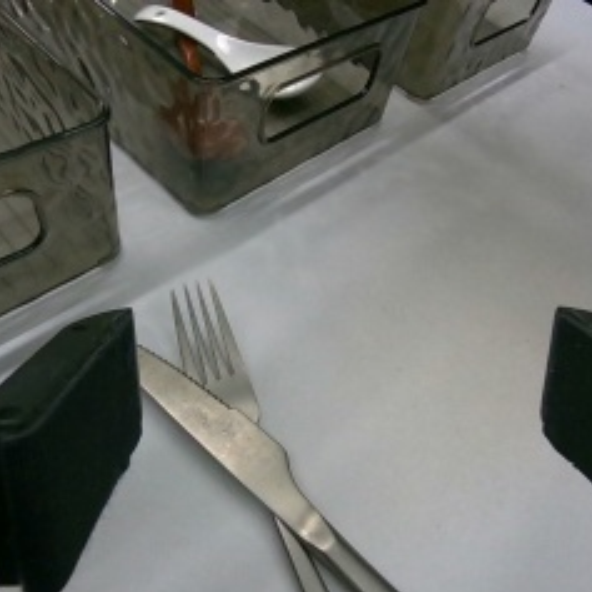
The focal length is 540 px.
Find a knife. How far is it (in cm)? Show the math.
Location: (246, 450)
Edge pixels: (251, 490), (286, 454)
Apparent span = sqrt((286 - 251)**2 + (490 - 454)**2) = 50 px
Physical span ~ 1.8 cm
Depth = focal length * physical span / apparent span = 540 * 1.8 / 50 = 19.4 cm
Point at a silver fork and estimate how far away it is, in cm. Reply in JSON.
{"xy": [213, 363], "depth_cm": 22.5}
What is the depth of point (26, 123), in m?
0.26
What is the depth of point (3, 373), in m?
0.21
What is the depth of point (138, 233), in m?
0.26
